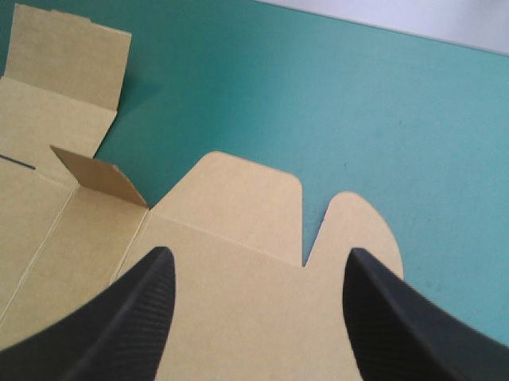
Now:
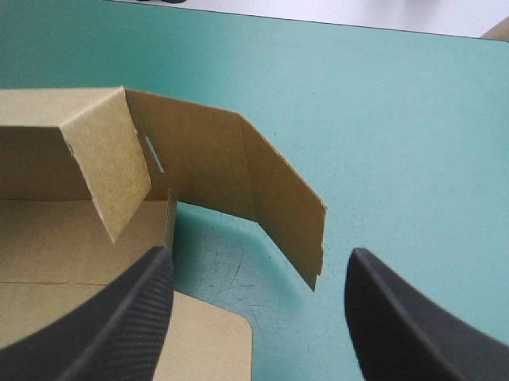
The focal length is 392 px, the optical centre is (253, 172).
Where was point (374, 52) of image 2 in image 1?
[484, 81]
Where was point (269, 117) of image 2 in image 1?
[342, 143]
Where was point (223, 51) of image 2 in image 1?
[300, 57]
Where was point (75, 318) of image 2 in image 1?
on the gripper
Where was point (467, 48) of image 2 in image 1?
out of view
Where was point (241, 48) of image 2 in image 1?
[321, 57]
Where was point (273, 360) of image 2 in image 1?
out of view
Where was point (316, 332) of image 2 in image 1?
out of view
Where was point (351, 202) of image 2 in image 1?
[428, 266]
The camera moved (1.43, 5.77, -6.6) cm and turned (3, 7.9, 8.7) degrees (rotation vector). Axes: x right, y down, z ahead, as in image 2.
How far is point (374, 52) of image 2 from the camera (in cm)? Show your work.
Match in image 1: (484, 81)
Lens distortion: small
Without the rotation = (484, 81) rotated by (-3, -7.9, -8.7) degrees = (401, 80)
Shift in y = 80 - 52 = 28 px
Pixels from centre = 80 - 172 = -92 px
Depth = (focal length * move down - pixels from centre * move ahead) / shift = (392 * 5.77 - (-92) * (-6.6)) / 28 = (2261.84 - 607.2) / 28 = 1654.64 / 28 = 59.1 cm
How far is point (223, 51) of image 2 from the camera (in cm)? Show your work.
Match in image 1: (300, 57)
Lens distortion: small
Without the rotation = (300, 57) rotated by (-3, -7.9, -8.7) degrees = (230, 78)
Shift in y = 78 - 51 = 27 px
Pixels from centre = 78 - 172 = -94 px
Depth = (focal length * move down - pixels from centre * move ahead) / shift = (392 * 5.77 - (-94) * (-6.6)) / 27 = (2261.84 - 620.4) / 27 = 1641.44 / 27 = 60.8 cm
